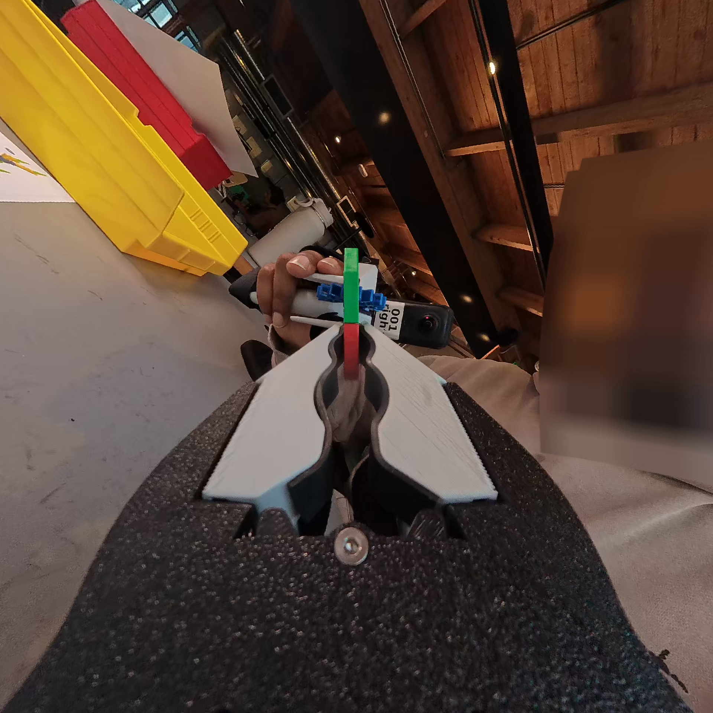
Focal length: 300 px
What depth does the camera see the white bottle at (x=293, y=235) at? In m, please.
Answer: about 0.782 metres
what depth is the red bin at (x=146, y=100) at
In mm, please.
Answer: about 593 millimetres
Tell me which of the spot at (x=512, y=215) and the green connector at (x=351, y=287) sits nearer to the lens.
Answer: the green connector at (x=351, y=287)
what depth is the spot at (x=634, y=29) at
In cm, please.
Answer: about 186.2 centimetres
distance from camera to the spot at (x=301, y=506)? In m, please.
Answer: about 0.069 metres
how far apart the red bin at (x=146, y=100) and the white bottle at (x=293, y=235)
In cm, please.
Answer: about 36.8 centimetres
